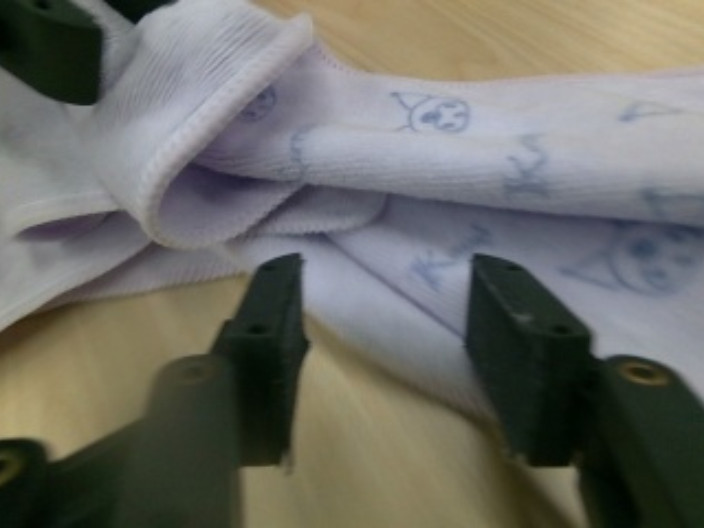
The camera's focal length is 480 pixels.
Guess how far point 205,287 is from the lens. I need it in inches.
6.0

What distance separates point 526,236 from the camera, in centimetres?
12.4

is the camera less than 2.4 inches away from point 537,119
nope

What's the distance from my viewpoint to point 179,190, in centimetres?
13.2

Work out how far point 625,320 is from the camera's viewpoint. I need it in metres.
0.115

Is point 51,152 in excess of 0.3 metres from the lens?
nope

